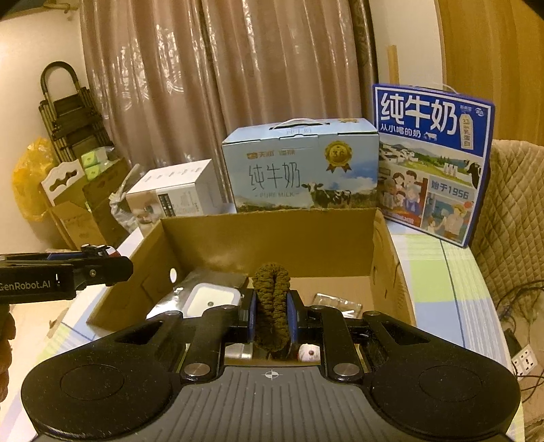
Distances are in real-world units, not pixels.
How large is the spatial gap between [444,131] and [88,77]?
2.168 m

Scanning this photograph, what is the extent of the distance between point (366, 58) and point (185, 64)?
979mm

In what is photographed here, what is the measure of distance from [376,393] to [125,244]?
65.8 centimetres

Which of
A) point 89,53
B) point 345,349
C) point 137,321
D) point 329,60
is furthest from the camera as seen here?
point 89,53

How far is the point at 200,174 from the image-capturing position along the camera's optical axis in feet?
1.654

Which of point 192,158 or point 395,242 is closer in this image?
point 395,242

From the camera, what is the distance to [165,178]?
1.711 feet

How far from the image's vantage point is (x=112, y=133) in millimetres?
1517

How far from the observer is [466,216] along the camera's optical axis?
36.0cm

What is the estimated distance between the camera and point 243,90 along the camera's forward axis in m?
1.228

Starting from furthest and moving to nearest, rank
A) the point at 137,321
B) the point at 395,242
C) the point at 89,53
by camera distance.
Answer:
the point at 89,53
the point at 395,242
the point at 137,321

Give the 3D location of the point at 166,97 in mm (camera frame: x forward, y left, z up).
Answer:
(1291, 637, 841)

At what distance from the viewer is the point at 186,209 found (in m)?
0.509

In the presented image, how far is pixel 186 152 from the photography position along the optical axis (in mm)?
1496

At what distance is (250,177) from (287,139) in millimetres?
99

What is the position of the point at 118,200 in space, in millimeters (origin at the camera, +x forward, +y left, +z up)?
(1000, 694, 158)

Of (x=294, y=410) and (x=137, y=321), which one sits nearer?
(x=294, y=410)

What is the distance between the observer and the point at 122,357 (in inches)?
2.16

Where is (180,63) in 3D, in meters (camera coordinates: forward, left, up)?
(1.146, 0.523, 0.986)

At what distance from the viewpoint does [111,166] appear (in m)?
1.083

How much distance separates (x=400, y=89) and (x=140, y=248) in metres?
0.487

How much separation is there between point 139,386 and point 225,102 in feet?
4.604

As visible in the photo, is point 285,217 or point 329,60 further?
point 329,60
